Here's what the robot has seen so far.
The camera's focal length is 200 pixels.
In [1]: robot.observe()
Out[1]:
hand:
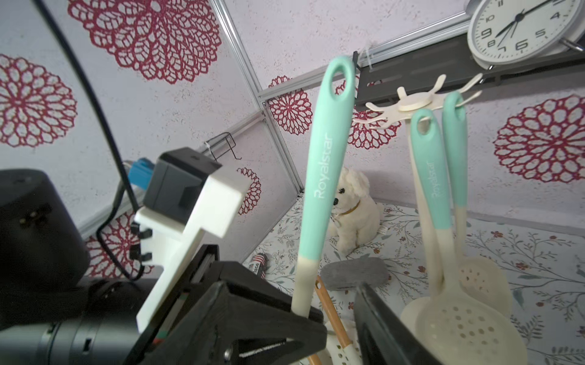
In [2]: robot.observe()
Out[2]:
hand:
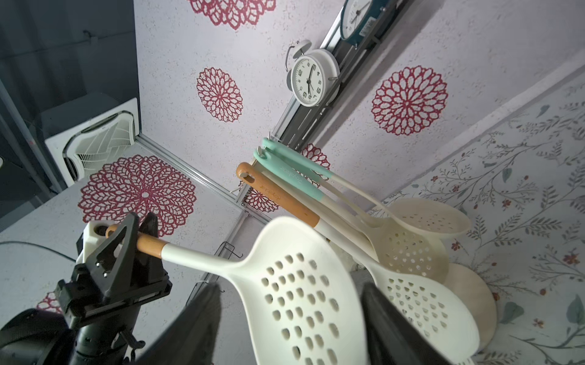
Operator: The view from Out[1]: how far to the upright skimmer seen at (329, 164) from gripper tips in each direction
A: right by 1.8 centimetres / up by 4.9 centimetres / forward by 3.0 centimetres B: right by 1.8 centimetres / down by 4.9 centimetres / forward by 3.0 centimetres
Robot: A
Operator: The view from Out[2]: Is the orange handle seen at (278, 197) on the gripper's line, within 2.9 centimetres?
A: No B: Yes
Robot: A
